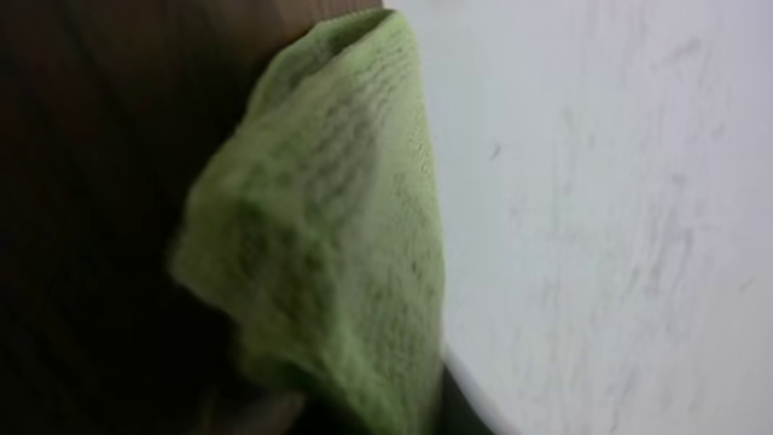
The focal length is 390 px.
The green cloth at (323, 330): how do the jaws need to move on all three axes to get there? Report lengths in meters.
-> left: 0.012 m, up: 0.017 m, back: 0.010 m
